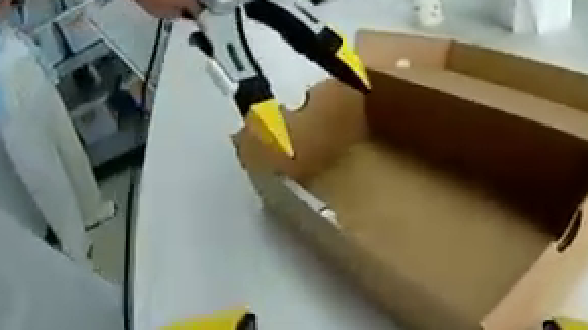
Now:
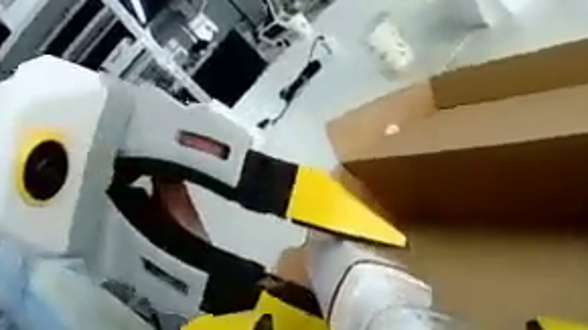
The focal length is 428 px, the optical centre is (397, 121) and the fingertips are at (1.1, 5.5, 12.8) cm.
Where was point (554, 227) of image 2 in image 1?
[477, 181]
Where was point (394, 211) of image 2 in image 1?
[368, 114]
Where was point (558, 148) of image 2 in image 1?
[524, 125]
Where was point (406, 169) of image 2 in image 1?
[398, 88]
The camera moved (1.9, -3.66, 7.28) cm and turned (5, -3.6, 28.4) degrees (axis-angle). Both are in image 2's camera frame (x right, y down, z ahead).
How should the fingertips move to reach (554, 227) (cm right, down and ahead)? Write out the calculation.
In image 1: (477, 181)
Lens distortion: too large to triangulate
Depth ≈ 28.4 cm
Right of the camera ≈ 11.2 cm
Down from the camera ≈ 7.6 cm
Offset = (right, down, depth) - fingertips = (11.2, 7.6, 28.4) - (1.1, 5.5, 12.8) = (10.1, 2.1, 15.6) cm
Between the fingers? no
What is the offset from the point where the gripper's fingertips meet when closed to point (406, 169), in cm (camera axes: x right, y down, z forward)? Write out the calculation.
In image 1: (398, 88)
Lens distortion: small
Corrected for the turn = (398, 88) rotated by (-5, 3.6, -28.4) degrees = (417, 121)
Shift in y = 121 - 169 = -48 px
Pixels from centre = 121 - 121 = 0 px
Depth = (focal length * move down - pixels from centre * move ahead) / shift = (428 * (-3.66) - 0 * 7.28) / (-48) = (-1566.48 - 0) / (-48) = -1566.48 / (-48) = 32.6 cm
Right of the camera = (x - centre x) * depth / focal length = (406 - 397) * 32.6 / 428 = 0.7 cm
Down from the camera = (y - centre y) * depth / focal length = (169 - 121) * 32.6 / 428 = 3.7 cm
Offset = (right, down, depth) - fingertips = (0.7, 3.7, 32.6) - (1.1, 5.5, 12.8) = (-0.4, -1.8, 19.8) cm
Between the fingers? no
